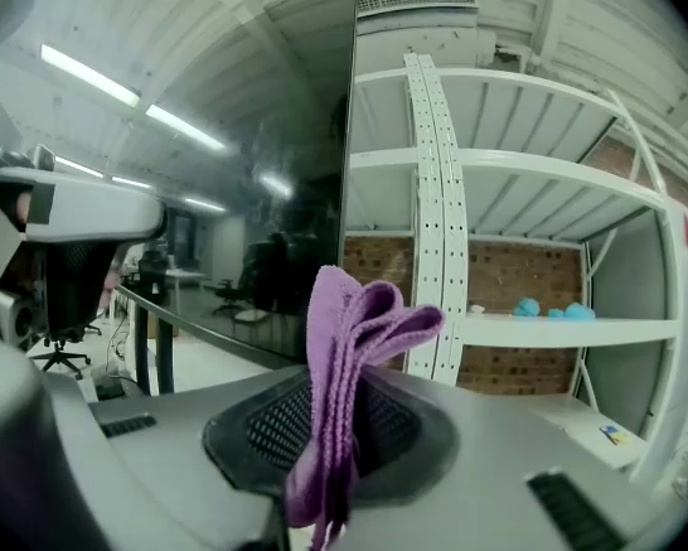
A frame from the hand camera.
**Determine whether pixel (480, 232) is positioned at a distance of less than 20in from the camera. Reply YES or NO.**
NO

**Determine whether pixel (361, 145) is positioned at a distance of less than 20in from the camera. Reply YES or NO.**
NO

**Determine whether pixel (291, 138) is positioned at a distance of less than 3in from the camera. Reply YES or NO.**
NO

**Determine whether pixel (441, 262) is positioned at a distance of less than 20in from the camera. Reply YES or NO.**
YES

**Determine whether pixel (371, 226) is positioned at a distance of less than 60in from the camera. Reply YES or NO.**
YES

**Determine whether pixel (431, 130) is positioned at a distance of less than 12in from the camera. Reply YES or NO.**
NO

